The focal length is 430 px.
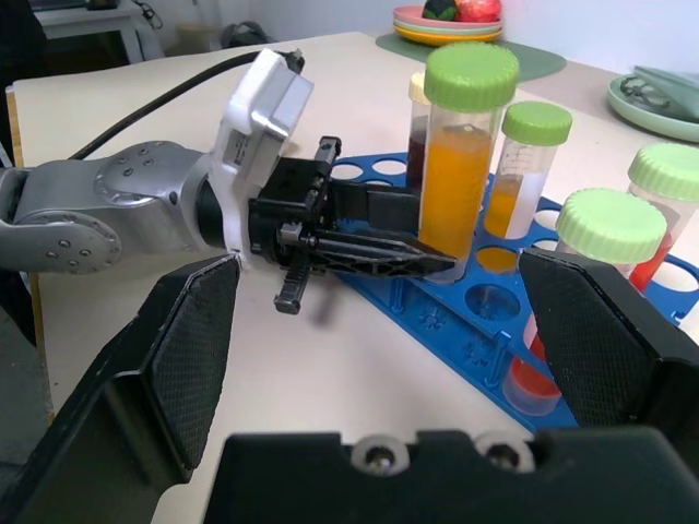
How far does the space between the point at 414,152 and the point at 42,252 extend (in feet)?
0.736

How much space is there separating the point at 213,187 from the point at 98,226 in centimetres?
7.1

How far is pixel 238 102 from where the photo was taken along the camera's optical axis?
0.164 meters

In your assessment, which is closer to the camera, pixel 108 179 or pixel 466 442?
pixel 466 442

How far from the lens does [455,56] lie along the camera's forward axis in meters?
0.167

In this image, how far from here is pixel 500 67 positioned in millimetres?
160

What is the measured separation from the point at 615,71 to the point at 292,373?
0.701m

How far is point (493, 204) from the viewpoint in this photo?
25.9 centimetres

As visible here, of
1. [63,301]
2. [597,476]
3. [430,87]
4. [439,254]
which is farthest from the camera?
[63,301]

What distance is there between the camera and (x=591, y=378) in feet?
0.245

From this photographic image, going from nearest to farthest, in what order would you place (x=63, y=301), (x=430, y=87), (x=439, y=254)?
(x=430, y=87) < (x=439, y=254) < (x=63, y=301)

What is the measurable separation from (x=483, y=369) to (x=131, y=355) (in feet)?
0.671

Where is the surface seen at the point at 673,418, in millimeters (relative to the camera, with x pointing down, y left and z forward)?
(22, -45, 60)

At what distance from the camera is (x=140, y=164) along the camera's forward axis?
22.5 cm

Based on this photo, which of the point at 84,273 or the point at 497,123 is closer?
the point at 497,123

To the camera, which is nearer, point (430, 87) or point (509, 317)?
point (430, 87)

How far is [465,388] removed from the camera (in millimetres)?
232

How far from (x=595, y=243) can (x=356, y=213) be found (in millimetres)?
144

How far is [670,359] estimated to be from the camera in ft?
0.196

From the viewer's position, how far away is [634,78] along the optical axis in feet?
1.801

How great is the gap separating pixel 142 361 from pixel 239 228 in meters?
0.155

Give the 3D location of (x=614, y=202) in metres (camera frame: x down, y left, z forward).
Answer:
(-0.022, -0.097, 0.158)

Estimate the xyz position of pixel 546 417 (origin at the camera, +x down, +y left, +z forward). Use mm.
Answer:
(77, -96, 210)
